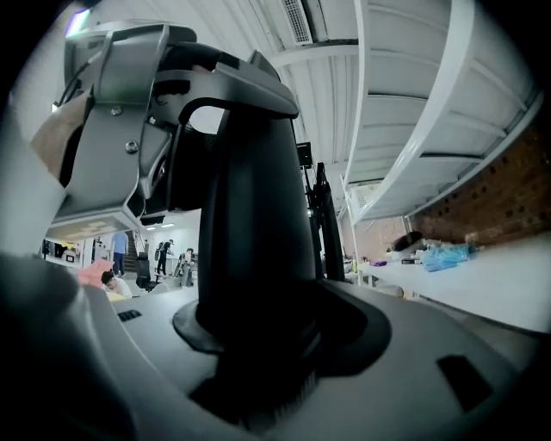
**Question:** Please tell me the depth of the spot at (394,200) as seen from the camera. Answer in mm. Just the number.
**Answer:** 604

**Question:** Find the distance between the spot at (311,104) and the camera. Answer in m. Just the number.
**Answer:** 1.319

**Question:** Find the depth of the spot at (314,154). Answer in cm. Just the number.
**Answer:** 223.9

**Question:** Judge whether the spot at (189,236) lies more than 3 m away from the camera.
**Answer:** yes

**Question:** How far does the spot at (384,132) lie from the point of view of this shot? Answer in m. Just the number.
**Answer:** 0.620

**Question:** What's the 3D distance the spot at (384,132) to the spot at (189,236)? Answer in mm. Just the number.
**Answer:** 6102

